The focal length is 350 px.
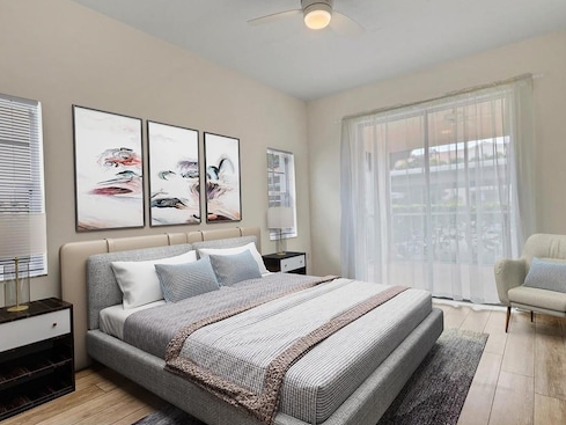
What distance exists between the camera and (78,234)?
2.78 metres

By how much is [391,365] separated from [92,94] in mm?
3094

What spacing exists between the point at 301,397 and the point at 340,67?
3.94m

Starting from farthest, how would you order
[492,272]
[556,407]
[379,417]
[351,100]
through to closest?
[351,100] → [492,272] → [556,407] → [379,417]

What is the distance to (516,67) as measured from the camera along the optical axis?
3.99 meters

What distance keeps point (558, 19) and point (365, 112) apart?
7.10 feet

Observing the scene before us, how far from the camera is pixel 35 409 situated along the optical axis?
2166 millimetres

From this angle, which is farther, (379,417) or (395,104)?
(395,104)

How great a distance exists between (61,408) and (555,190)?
16.0 ft

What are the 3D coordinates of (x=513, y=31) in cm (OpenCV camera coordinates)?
(237, -187, 372)

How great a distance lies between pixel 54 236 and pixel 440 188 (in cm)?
421

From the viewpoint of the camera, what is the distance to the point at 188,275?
289 cm

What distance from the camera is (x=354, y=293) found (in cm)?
290

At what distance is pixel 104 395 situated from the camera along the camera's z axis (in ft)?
7.72

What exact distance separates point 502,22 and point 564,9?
48 cm

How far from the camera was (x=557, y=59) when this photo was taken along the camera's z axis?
3792 mm

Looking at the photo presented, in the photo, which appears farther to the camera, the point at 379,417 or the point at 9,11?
the point at 9,11

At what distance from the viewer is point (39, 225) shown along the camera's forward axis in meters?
2.27

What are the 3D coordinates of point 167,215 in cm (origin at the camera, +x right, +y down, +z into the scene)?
(-119, 4, 346)

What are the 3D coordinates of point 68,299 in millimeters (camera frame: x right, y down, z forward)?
(-1683, 682, 2618)

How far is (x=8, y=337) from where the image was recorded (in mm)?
2098

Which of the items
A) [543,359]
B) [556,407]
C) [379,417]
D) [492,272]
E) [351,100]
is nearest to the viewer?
[379,417]

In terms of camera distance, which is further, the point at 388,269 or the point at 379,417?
the point at 388,269
